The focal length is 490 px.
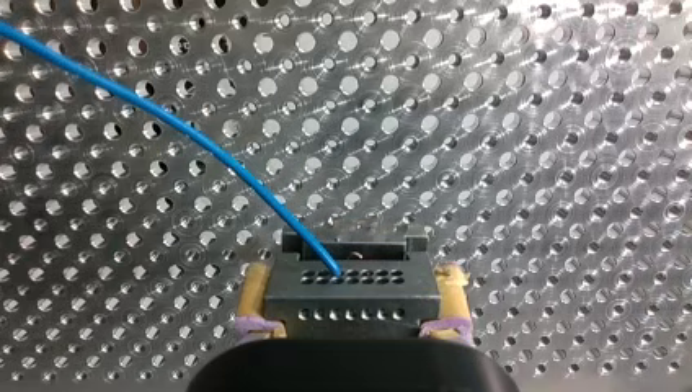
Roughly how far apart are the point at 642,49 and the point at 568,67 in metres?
0.04

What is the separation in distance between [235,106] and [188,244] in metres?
0.08

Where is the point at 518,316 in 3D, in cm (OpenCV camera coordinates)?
(9.9, 6.2, 28.7)

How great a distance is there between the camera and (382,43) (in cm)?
23.6

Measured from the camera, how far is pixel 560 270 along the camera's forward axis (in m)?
0.28

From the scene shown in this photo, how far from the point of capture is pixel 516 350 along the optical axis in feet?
0.97

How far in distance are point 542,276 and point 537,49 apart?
124 mm

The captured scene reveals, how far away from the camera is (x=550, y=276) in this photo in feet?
0.92

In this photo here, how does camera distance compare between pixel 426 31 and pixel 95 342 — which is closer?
pixel 426 31

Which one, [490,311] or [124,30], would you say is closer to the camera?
[124,30]

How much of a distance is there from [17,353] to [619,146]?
364mm

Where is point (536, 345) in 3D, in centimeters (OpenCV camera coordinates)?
(11.2, 8.1, 29.4)

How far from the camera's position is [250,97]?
0.800ft

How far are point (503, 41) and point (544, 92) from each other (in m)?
0.03

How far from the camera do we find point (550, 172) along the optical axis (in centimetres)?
26.1

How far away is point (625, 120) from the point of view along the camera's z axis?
25.3 centimetres

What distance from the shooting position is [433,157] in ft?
0.84

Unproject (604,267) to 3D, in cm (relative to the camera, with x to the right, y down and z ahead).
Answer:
(14.5, 3.2, 27.9)

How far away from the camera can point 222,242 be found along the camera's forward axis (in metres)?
0.27

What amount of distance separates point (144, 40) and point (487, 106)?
17.0cm

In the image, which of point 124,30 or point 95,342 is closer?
point 124,30
